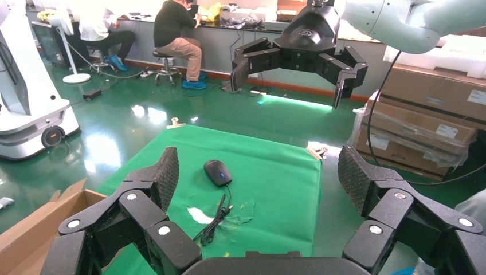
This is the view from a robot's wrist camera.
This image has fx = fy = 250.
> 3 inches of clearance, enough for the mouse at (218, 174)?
yes
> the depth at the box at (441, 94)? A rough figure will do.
62 inches
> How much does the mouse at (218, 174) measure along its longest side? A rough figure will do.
4 inches
